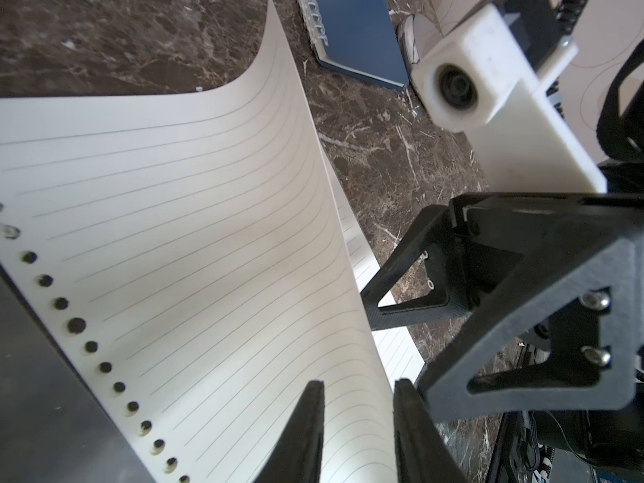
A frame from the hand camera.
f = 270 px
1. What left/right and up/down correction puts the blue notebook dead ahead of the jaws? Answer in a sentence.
Lining up the fingers on the blue notebook means moving them 4 millimeters left and 134 millimeters up.
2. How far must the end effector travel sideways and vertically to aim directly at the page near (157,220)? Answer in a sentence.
Centering the claw on the page near (157,220) means moving it 101 millimeters left and 35 millimeters up.
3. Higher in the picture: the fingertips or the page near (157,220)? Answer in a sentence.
In the picture, the page near (157,220) appears higher than the fingertips.
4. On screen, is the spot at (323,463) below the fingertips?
Yes.
